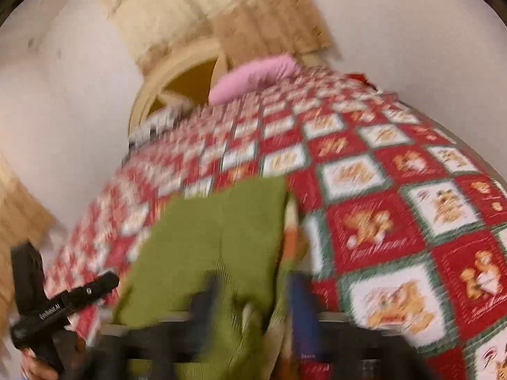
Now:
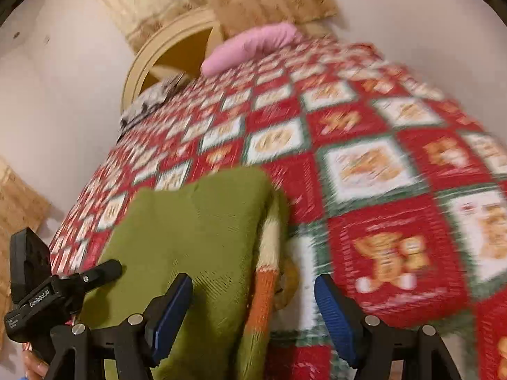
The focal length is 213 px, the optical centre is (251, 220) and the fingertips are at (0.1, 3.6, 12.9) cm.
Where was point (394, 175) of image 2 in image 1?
[369, 178]
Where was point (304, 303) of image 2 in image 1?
[313, 257]
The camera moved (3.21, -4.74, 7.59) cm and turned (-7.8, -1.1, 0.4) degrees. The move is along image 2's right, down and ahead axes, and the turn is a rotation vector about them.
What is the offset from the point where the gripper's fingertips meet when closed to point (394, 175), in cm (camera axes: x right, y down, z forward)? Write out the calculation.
Match in image 1: (369, 178)
Lens distortion: large, but it has little effect on this depth
Corrected for the turn = (369, 178) rotated by (7.8, 1.1, -0.4) degrees = (379, 145)
Disparity in y = 145 - 175 = -30 px
Pixels from centre = 145 - 220 = -75 px
Depth = (focal length · move down - pixels from centre · move ahead) / disparity = (213 · (-4.74) - (-75) · 7.59) / (-30) = (-1009.62 - (-569.25)) / (-30) = -440.37 / (-30) = 14.7 cm
Right of the camera ≈ 11.9 cm
Down from the camera ≈ -3.7 cm
From the fingertips = (right, down, depth) - fingertips = (11.9, -3.7, 14.7) - (0.1, 3.6, 12.9) = (11.8, -7.3, 1.8) cm
Between the fingers? no
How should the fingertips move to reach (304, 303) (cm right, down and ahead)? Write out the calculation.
Match in image 1: (313, 257)
Lens distortion: small
Corrected for the turn = (313, 257) rotated by (7.8, 1.1, -0.4) degrees = (317, 227)
Disparity in y = 227 - 303 = -76 px
Pixels from centre = 227 - 220 = 7 px
Depth = (focal length · move down - pixels from centre · move ahead) / disparity = (213 · (-4.74) - 7 · 7.59) / (-76) = (-1009.62 - 53.13) / (-76) = -1062.75 / (-76) = 14.0 cm
Right of the camera ≈ 3.7 cm
Down from the camera ≈ 5.9 cm
From the fingertips = (right, down, depth) - fingertips = (3.7, 5.9, 14.0) - (0.1, 3.6, 12.9) = (3.6, 2.3, 1.1) cm
Between the fingers? no
